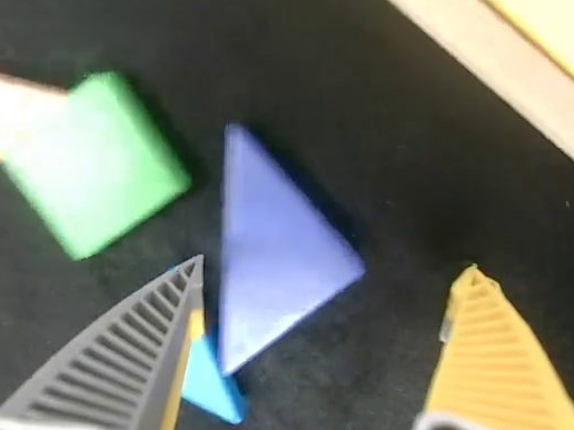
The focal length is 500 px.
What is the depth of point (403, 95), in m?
0.120
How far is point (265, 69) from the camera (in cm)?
12.4
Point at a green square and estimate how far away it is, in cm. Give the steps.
Location: (96, 161)
Endpoints: (59, 118), (137, 223)
Apparent size = √((137 - 59)² + (223 - 118)²) = 131 px
Real size ≈ 3.4 cm
Depth = focal length · real size / apparent size = 500 · 3.4 / 131 = 13.0 cm
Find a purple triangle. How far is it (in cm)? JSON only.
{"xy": [274, 251], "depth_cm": 12.7}
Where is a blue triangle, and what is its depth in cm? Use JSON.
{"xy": [211, 392], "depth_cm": 14.2}
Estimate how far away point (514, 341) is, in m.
0.098
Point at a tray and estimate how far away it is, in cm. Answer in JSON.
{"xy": [468, 39], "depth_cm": 11.3}
